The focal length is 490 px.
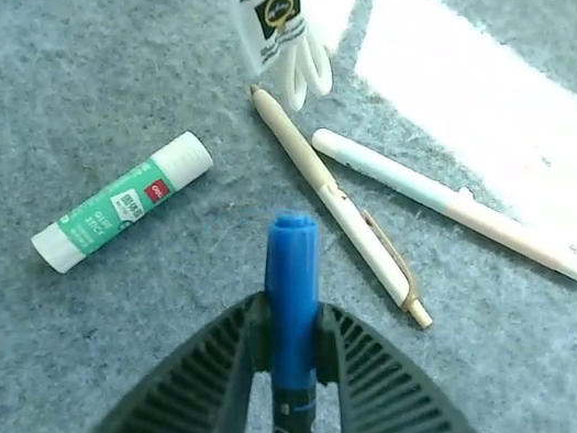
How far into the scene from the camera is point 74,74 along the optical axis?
0.861 feet

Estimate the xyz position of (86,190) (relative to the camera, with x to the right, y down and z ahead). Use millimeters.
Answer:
(-93, -12, 237)

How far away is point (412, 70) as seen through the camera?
0.26 metres

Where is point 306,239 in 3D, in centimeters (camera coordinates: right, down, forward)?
(0.4, 0.5, 11.8)

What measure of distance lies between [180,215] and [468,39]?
0.18 meters

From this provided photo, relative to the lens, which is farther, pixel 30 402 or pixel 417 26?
pixel 417 26

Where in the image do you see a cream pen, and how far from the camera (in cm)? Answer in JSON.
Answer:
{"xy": [336, 204], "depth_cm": 22.2}

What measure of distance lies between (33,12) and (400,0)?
7.96 inches

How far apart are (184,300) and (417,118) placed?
14.5 cm

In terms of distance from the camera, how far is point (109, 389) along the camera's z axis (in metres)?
0.20

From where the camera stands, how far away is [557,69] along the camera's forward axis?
0.867 ft

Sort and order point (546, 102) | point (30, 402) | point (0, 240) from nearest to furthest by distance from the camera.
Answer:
point (30, 402), point (0, 240), point (546, 102)

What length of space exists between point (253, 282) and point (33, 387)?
0.311ft

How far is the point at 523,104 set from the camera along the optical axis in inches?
10.03

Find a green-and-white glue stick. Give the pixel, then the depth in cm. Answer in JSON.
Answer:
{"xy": [123, 202], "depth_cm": 21.6}

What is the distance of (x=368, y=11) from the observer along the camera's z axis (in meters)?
0.28

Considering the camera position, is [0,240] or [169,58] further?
[169,58]

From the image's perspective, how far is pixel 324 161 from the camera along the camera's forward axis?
0.24 meters

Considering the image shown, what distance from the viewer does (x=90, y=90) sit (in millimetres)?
258

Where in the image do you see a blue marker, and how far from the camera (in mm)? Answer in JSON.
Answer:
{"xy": [291, 270], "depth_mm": 119}
